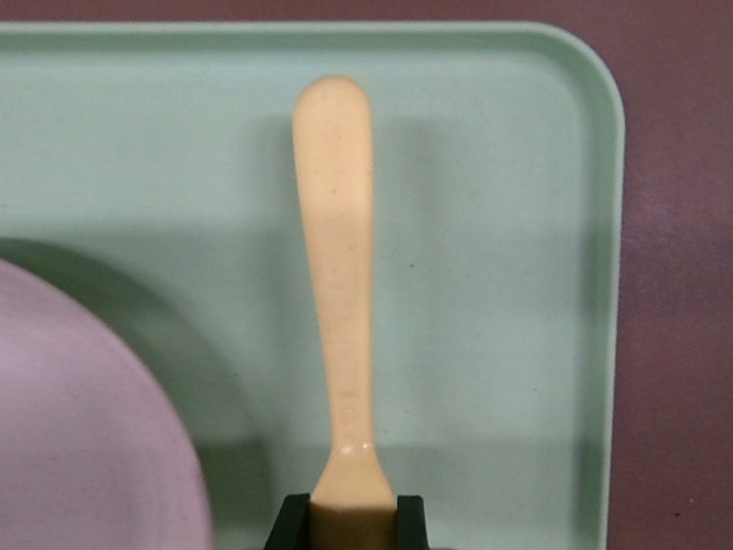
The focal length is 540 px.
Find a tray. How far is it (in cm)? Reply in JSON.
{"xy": [116, 156], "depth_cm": 18.3}
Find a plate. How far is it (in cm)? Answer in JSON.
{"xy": [73, 491], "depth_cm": 19.5}
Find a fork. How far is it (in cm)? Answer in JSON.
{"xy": [353, 500], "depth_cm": 14.6}
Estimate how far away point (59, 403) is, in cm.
19.1
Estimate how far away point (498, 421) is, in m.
0.203
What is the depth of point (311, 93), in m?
0.137
